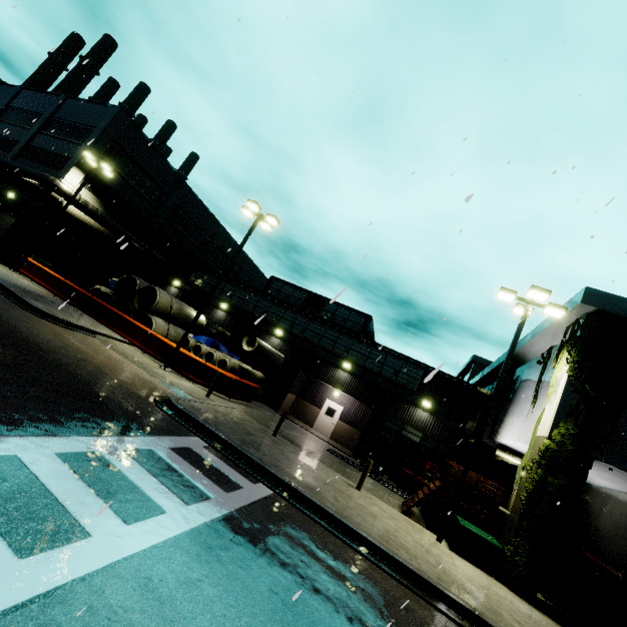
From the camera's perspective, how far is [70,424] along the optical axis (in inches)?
249

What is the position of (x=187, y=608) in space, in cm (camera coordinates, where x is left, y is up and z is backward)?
(144, -338, -367)

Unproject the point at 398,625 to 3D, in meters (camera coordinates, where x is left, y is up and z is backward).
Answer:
(-1.46, -5.38, -5.55)

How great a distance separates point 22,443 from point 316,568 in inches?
212

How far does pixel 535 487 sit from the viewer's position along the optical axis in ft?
35.6

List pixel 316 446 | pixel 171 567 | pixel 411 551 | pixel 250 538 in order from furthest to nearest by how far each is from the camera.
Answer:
pixel 316 446
pixel 411 551
pixel 250 538
pixel 171 567

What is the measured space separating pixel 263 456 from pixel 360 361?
1441 centimetres

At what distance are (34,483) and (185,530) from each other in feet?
7.19

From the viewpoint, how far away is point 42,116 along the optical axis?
2849 cm

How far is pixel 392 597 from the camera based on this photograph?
6379 millimetres

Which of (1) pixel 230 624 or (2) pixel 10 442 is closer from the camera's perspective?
(1) pixel 230 624

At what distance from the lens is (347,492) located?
1124cm

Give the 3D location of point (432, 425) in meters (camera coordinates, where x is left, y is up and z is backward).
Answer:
(-7.69, -7.28, -20.86)

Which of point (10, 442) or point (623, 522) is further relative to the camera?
point (623, 522)

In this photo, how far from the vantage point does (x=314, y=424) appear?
2470cm

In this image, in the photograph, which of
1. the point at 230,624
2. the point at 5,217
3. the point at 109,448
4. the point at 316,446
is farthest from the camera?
the point at 5,217

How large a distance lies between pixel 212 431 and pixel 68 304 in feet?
56.9

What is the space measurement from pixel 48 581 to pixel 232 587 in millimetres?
2224

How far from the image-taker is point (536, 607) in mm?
9800

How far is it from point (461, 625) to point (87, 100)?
130 feet

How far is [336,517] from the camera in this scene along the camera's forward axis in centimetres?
824

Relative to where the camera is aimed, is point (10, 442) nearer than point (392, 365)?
Yes

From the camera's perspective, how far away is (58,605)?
2977 millimetres
